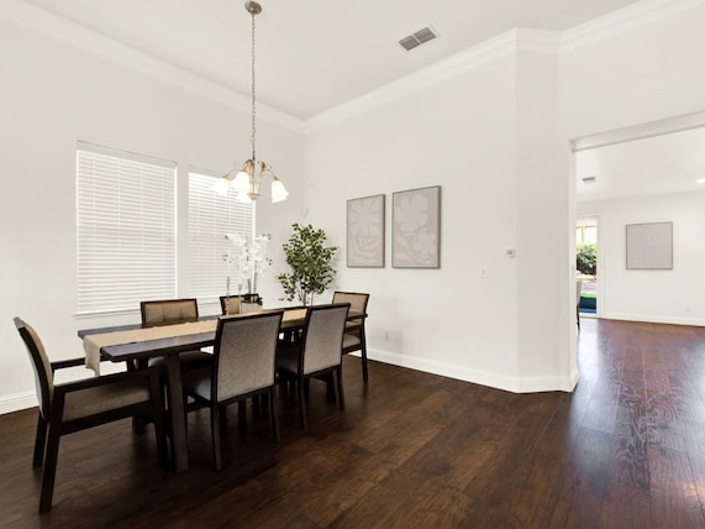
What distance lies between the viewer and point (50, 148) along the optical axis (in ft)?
10.9

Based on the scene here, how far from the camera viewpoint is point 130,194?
3.83 m

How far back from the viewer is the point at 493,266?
3652mm

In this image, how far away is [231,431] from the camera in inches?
106

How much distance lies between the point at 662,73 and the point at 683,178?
5.14 m

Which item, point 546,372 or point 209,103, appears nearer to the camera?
point 546,372

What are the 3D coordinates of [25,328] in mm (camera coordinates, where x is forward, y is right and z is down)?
(1916, -1692, 330)

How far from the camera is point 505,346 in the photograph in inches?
140

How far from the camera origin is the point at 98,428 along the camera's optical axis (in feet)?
9.15

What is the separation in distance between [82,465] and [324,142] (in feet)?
14.7

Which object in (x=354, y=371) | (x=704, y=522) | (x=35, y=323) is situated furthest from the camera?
(x=354, y=371)

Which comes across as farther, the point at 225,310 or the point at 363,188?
the point at 363,188

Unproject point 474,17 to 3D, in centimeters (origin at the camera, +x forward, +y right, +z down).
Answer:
(324, 110, -221)

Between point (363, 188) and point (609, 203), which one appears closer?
point (363, 188)

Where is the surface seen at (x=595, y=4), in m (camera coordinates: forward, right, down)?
(3.01, 2.05, -2.18)

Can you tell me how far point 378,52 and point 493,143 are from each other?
5.02ft

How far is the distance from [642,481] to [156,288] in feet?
14.4

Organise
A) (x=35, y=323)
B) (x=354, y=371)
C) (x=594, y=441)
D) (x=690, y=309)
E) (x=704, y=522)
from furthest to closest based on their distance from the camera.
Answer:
(x=690, y=309) → (x=354, y=371) → (x=35, y=323) → (x=594, y=441) → (x=704, y=522)

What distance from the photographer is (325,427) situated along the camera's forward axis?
2776 mm

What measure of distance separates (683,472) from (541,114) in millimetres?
3003

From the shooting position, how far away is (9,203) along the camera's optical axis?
123 inches

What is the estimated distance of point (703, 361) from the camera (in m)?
4.56

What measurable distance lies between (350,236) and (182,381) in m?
2.99
